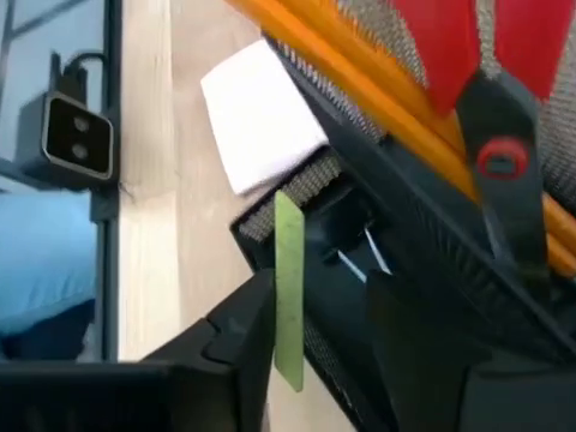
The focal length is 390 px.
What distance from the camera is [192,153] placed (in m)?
0.23

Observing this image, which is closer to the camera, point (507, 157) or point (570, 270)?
point (507, 157)

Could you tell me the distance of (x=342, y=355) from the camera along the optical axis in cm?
16.4

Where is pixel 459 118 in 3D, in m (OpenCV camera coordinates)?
(0.038, -0.022, 0.086)

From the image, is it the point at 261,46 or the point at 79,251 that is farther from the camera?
the point at 79,251

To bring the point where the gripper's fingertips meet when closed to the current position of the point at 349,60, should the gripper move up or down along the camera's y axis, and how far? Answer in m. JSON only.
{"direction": "up", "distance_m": 0.053}

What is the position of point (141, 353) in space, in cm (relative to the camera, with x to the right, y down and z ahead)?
(-7.9, 7.4, 20.8)

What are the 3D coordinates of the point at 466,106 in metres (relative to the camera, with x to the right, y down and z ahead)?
(0.038, -0.023, 0.083)

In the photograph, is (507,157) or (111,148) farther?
(111,148)

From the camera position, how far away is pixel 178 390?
3.5 cm

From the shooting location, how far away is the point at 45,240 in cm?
49.6

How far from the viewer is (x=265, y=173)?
20.0 centimetres

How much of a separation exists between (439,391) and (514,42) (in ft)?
0.21

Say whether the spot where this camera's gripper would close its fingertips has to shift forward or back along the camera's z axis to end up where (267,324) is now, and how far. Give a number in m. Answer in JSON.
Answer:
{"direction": "back", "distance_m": 0.027}

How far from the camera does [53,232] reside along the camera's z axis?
0.50m

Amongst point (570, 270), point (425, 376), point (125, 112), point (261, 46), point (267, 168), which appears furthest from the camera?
point (125, 112)

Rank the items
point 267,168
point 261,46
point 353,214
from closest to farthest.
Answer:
1. point 353,214
2. point 267,168
3. point 261,46

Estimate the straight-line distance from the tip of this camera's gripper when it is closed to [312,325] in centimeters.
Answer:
7.0

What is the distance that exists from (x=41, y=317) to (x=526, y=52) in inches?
24.06

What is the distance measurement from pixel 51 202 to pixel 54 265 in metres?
0.09

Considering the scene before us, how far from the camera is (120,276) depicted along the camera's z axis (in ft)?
0.74

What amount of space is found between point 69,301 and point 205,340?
1.781 ft

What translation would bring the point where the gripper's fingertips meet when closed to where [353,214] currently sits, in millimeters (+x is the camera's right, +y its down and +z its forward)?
(21, -20, 70)

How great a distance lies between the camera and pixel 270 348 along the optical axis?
0.09m

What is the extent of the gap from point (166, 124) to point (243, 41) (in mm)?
68

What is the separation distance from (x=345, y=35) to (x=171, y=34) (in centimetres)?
21.4

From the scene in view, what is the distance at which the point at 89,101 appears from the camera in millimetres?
265
